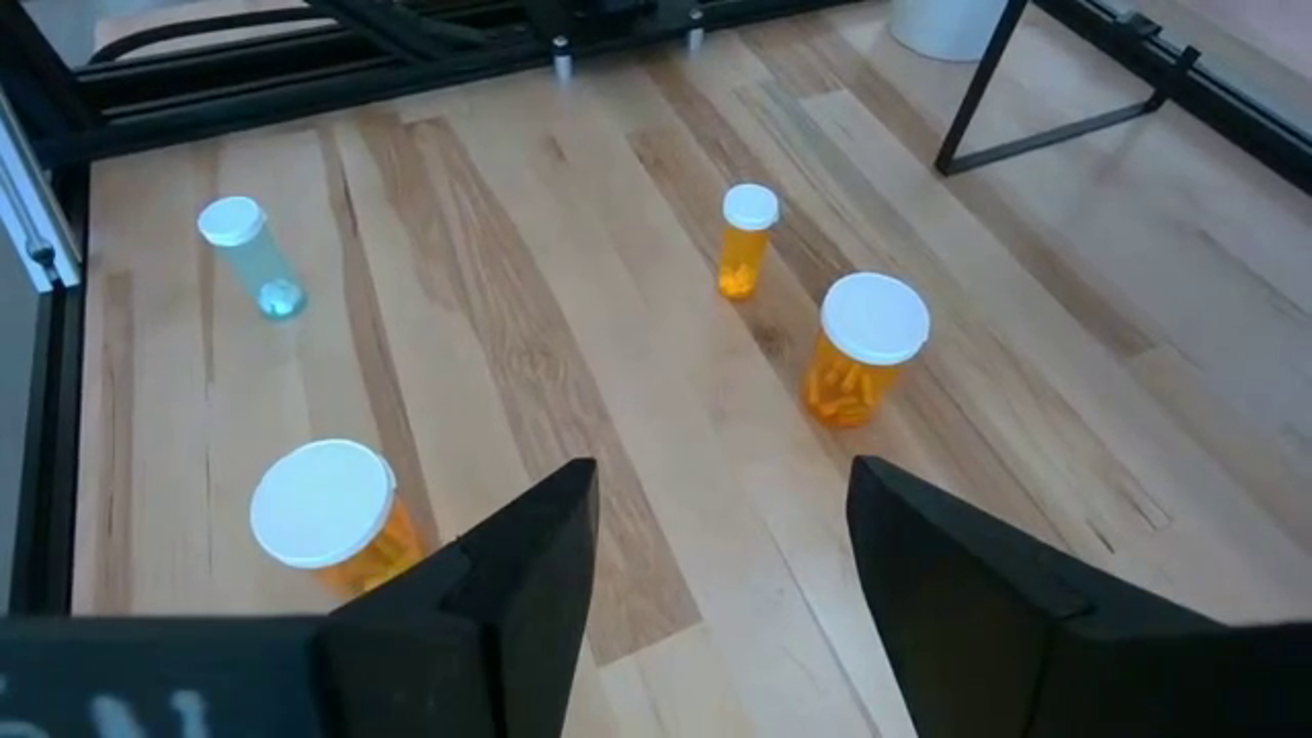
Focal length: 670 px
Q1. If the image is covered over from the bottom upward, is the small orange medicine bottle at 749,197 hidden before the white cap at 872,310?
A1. No.

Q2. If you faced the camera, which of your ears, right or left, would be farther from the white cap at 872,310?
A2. Right.

